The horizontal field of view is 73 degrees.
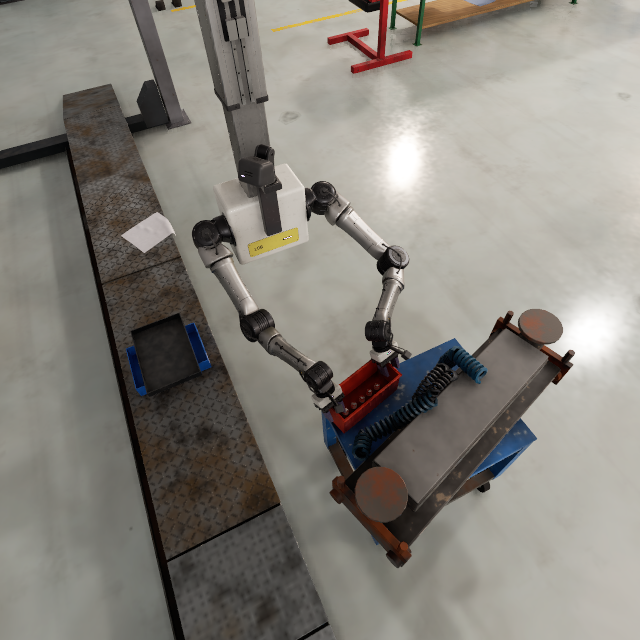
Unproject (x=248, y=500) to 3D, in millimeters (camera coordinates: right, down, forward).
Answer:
(-298, 753, 1799)

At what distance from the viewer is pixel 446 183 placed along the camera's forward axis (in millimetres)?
3279

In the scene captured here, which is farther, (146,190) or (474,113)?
(474,113)

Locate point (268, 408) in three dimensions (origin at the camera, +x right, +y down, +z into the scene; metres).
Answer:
(-0.267, 0.459, 2.238)

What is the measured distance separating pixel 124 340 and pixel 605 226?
10.311ft

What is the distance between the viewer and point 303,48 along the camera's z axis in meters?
4.796

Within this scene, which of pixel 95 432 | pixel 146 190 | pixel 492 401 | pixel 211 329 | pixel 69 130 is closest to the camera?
pixel 492 401

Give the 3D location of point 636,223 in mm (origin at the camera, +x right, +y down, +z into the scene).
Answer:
(2156, -657, 2939)

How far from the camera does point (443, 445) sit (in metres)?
1.244

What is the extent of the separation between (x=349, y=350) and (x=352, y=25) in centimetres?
455.2

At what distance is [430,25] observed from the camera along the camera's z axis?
4.624 metres

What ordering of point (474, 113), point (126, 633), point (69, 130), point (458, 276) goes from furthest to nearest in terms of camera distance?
point (474, 113) → point (69, 130) → point (458, 276) → point (126, 633)

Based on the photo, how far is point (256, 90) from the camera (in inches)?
49.47

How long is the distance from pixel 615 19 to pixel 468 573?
6124 millimetres

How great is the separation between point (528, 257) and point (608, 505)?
4.974 ft

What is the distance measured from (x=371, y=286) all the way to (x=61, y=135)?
10.099 ft

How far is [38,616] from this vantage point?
173.9 cm

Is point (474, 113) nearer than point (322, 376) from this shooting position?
No

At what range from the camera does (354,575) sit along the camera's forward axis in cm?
177.9

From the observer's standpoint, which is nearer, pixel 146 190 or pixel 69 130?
pixel 146 190

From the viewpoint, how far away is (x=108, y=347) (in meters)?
2.506

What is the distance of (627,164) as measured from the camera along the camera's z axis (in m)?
3.328

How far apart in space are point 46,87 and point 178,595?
16.575 ft
